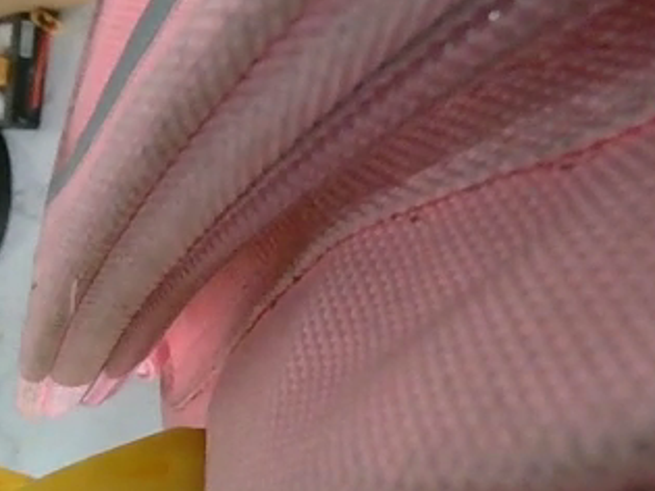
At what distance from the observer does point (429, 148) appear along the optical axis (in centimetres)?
6.7

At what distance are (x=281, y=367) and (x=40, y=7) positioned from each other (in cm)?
41.5

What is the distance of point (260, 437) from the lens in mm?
70

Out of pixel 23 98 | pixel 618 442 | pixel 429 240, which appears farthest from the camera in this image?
pixel 23 98

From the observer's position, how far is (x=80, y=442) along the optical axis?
0.411 meters

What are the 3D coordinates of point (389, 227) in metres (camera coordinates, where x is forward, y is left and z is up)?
(0.072, -0.005, 0.002)

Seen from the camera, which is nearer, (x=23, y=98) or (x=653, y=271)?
(x=653, y=271)

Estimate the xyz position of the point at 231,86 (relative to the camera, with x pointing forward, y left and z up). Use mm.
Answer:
(64, 8, 13)

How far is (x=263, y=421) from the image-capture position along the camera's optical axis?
0.071 metres

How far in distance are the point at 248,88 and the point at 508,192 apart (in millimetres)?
22

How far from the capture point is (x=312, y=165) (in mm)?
68

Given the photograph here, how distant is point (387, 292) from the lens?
68 millimetres

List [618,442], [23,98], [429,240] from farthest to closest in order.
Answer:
1. [23,98]
2. [429,240]
3. [618,442]

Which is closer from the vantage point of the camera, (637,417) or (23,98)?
(637,417)

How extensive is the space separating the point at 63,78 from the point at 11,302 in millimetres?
144

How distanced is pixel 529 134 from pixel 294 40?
1.9 centimetres

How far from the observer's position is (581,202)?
6.1cm

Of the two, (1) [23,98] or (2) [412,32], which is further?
(1) [23,98]

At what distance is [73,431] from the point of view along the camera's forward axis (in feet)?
1.367

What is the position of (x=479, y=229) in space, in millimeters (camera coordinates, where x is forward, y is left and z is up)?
(65, -12, 1)

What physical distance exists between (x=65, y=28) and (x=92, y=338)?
38.9cm

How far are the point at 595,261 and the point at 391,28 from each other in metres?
0.021

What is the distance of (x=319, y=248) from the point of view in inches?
3.00
